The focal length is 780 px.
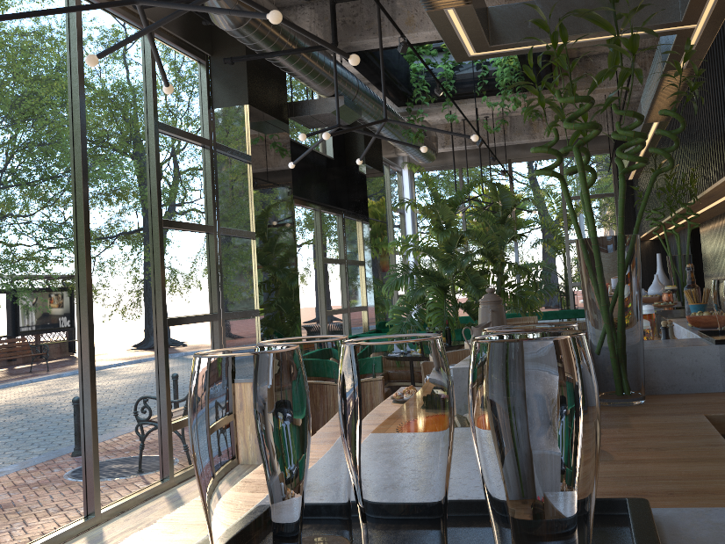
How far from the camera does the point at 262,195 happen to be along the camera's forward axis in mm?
7544

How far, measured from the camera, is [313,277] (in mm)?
10098

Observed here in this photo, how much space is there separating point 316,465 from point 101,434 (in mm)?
5328

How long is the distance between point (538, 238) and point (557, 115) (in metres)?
12.4

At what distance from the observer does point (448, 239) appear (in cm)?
1085

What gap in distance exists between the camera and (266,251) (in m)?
7.56

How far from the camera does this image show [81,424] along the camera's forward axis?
548 centimetres

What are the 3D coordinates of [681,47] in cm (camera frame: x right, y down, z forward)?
(124, -87, 292)

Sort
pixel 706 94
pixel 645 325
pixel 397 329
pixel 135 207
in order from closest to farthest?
pixel 645 325
pixel 706 94
pixel 135 207
pixel 397 329

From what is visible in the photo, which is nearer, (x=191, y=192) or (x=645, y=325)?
(x=645, y=325)

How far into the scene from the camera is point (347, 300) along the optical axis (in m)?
11.2

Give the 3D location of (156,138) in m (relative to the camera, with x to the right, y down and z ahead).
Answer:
(-1.69, -1.10, 6.50)

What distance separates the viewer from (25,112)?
5109 mm

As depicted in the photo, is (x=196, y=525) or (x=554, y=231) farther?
(x=554, y=231)

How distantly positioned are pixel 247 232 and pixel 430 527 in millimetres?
6800

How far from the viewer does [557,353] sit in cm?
58

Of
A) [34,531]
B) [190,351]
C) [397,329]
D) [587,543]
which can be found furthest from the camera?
[397,329]

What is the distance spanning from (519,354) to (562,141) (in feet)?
47.8

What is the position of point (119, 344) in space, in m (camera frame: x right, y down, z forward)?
(-1.79, 0.53, 5.95)

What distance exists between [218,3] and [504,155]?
9830 millimetres

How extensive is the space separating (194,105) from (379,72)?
109 inches

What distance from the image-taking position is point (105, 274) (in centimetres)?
583

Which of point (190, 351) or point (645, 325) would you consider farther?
point (190, 351)
